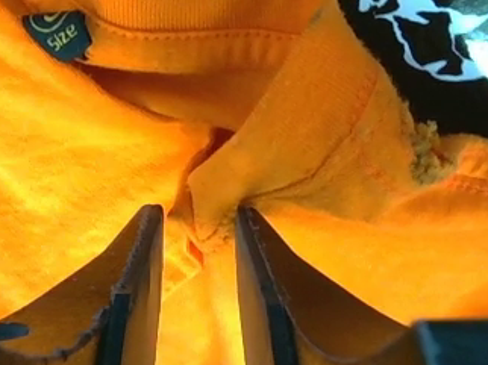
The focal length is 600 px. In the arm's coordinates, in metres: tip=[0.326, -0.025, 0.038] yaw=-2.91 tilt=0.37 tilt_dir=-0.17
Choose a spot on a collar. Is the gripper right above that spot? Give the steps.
Collar: at (214, 23)
Where the gripper would land: (208, 197)
Offset right in the picture ≈ -0.002 m
Offset up in the picture ≈ 0.045 m
Picture right, in the arm's axes = (cos(yaw), sin(yaw)) = (cos(-2.91), sin(-2.91)) = (-0.973, -0.230)
Picture up, in the arm's axes = (-sin(yaw), cos(yaw)) = (0.230, -0.973)
Move = offset right × picture right + offset up × picture up = -0.002 × (-0.973, -0.230) + 0.045 × (0.230, -0.973) = (0.012, -0.043) m
Target = tip + move = (0.326, -0.025) + (0.012, -0.043) = (0.338, -0.068) m
Distance to move = √(0.012² + (-0.043)²) = 0.045 m
Lined up (within 0.02 m)? 0.045 ≥ 0.02, so no
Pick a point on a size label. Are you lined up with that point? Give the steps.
Size label: at (59, 35)
Where the gripper would land: (208, 197)
Offset right in the picture ≈ -0.038 m
Offset up in the picture ≈ 0.040 m
Picture right, in the arm's axes = (cos(yaw), sin(yaw)) = (cos(-2.91), sin(-2.91)) = (-0.973, -0.230)
Picture up, in the arm's axes = (-sin(yaw), cos(yaw)) = (0.230, -0.973)
Move = offset right × picture right + offset up × picture up = -0.038 × (-0.973, -0.230) + 0.040 × (0.230, -0.973) = (0.046, -0.030) m
Target = tip + move = (0.326, -0.025) + (0.046, -0.030) = (0.372, -0.055) m
Distance to move = √(0.046² + (-0.030)²) = 0.055 m
Lined up (within 0.02 m)? 0.055 ≥ 0.02, so no
